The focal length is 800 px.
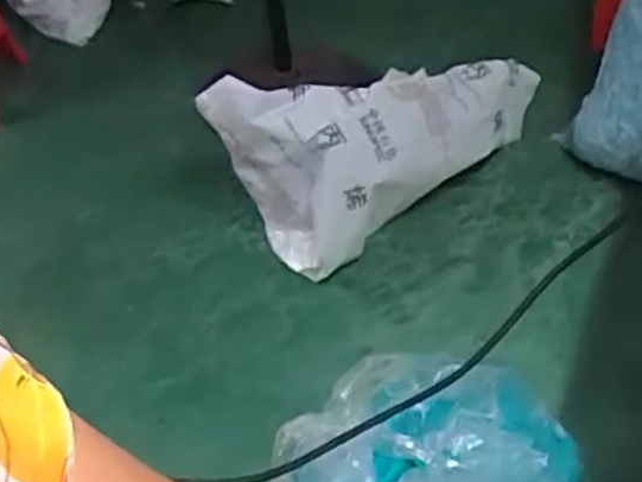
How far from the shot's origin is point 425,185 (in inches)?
55.59

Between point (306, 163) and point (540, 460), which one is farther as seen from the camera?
point (306, 163)

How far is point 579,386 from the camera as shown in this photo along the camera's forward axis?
4.350 feet

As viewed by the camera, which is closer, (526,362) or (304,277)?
(526,362)

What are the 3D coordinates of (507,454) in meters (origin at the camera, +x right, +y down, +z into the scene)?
(0.194, 0.221, 0.818)

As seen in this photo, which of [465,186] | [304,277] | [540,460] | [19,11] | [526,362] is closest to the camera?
[540,460]

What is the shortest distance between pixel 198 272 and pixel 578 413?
82.6 cm

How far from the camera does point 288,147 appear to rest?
1.42 m

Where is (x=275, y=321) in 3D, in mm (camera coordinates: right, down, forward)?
(-85, 152, 1510)

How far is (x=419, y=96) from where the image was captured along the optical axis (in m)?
1.40

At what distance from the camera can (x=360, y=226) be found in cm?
139.8

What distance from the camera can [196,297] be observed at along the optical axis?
163.9 centimetres

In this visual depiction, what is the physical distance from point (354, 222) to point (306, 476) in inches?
22.31

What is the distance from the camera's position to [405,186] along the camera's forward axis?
141.0cm

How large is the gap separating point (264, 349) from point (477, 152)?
1.936 ft

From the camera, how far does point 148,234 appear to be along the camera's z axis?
1.84 m

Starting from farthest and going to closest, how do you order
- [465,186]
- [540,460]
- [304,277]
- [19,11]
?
[19,11] → [465,186] → [304,277] → [540,460]

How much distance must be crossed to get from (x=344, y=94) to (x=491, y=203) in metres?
0.36

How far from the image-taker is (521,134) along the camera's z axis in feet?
5.28

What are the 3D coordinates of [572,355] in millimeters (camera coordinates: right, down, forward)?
(438, 199, 1366)

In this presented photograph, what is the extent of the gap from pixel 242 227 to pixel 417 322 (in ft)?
1.58

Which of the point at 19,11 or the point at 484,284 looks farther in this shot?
the point at 19,11

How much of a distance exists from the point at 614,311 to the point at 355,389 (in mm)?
655
